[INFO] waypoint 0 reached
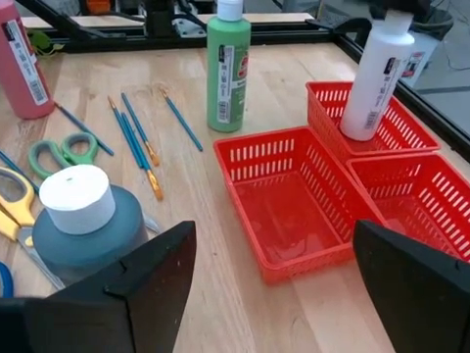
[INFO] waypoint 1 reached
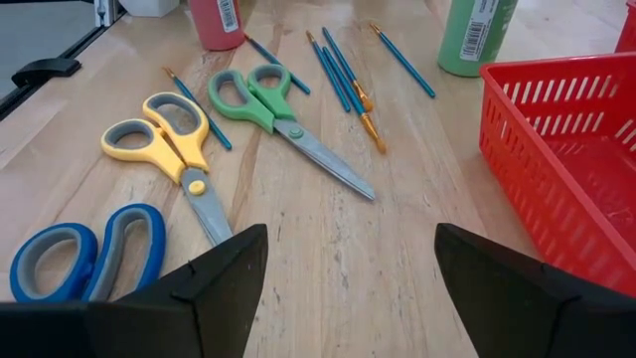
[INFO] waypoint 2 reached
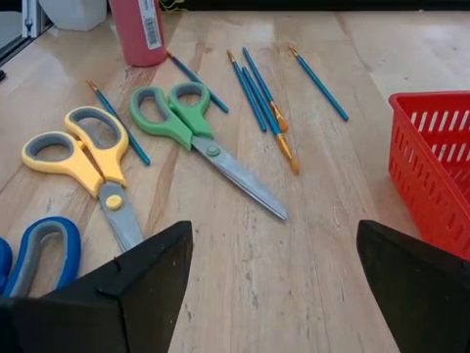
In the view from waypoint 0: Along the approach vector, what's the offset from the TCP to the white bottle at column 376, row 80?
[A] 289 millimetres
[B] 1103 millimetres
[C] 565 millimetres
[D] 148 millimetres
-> [A]
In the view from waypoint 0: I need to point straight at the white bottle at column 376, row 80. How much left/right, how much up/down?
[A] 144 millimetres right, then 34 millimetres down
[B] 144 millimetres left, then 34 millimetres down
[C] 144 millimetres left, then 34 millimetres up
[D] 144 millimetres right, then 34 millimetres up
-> [D]
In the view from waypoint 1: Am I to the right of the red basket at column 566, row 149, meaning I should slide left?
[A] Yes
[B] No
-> [B]
